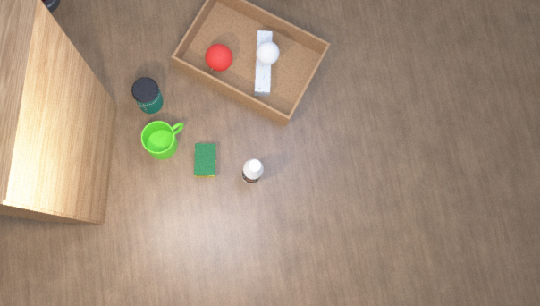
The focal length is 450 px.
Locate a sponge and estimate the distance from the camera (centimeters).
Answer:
(205, 160), 125.4 centimeters

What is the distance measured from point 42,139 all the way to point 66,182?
0.527 ft

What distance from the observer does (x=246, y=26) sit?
1.389m

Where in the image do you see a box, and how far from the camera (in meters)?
[262,68], 1.324 meters

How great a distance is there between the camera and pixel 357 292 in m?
1.261

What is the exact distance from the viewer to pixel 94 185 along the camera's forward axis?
1.103 meters

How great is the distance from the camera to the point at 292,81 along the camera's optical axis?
1.367 metres

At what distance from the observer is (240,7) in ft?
4.479

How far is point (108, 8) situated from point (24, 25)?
699 millimetres

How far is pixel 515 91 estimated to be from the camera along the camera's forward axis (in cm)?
143.8

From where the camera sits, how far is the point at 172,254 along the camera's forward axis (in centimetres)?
122.7

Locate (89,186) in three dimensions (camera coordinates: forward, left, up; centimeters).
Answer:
(106.6, 43.9, -8.2)

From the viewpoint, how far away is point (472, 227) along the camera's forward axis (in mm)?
1334

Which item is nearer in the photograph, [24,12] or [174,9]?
[24,12]

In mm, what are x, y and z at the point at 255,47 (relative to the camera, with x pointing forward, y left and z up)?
(1378, 46, 320)

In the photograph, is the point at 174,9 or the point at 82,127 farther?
the point at 174,9

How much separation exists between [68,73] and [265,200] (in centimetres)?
63.7

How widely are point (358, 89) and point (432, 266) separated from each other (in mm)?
545
